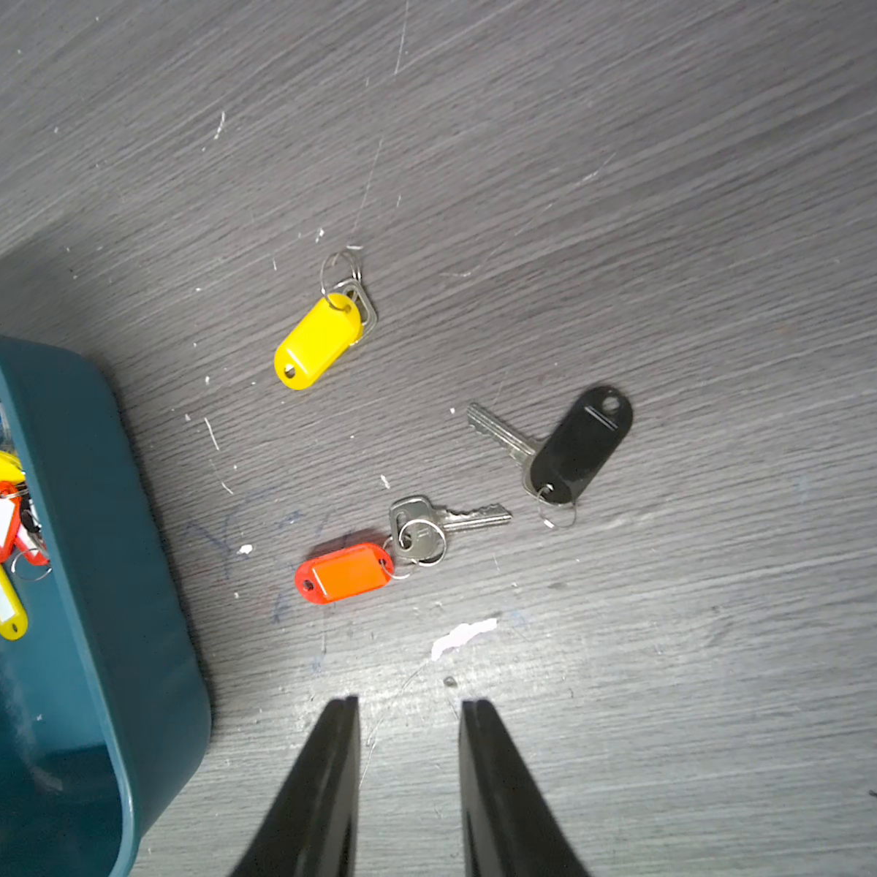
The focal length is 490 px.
**Question:** Let me check the distance from the yellow-tag key near <338, 321> to the black-tagged key near <597, 422>.
**Answer:** 116 mm

**Question:** How long do you think the black-tagged key near <597, 422> is?
**Answer:** 50 mm

**Question:** What is the distance between the camera and the yellow-tag key near <338, 321>?
**Answer:** 217 mm

